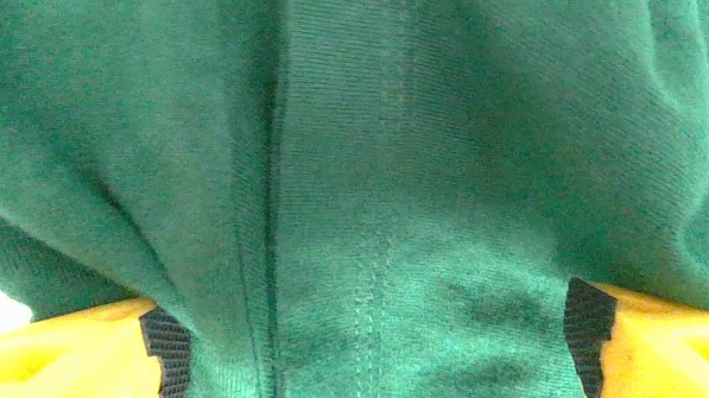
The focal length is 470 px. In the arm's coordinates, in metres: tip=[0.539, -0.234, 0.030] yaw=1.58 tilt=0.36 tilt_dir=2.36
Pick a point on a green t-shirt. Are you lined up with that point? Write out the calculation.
Green t-shirt: pixel (333, 103)
Going straight down, the gripper lands at: (371, 297)
Error right in the image ≈ -0.007 m
Error up in the image ≈ 0.041 m
Image right, in the arm's axes = (cos(yaw), sin(yaw)) = (cos(1.58), sin(1.58)) = (-0.009, 1.000)
Image up, in the arm's axes = (-sin(yaw), cos(yaw)) = (-1.000, -0.009)
Move = error right × image right + error up × image up = -0.007 × (-0.009, 1.000) + 0.041 × (-1.000, -0.009) = (-0.041, -0.007) m
Goal = tip + move = (0.539, -0.234) + (-0.041, -0.007) = (0.498, -0.241) m
Distance to move = √((-0.041)² + (-0.007)²) = 0.042 m
Lined up (within 0.02 m)? 0.042 ≥ 0.02, so no
